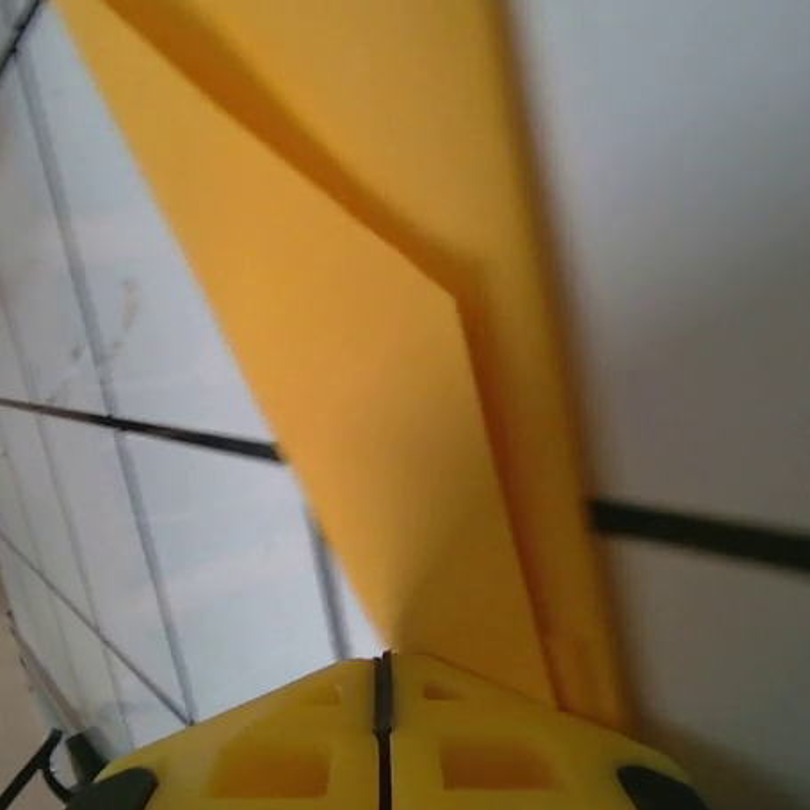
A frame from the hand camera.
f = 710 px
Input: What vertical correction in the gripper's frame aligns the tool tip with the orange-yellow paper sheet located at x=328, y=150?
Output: Up by 6.5 cm.
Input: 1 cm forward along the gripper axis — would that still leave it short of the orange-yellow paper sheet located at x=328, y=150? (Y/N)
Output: Y.
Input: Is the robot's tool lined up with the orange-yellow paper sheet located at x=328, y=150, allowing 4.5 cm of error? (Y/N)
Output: N.
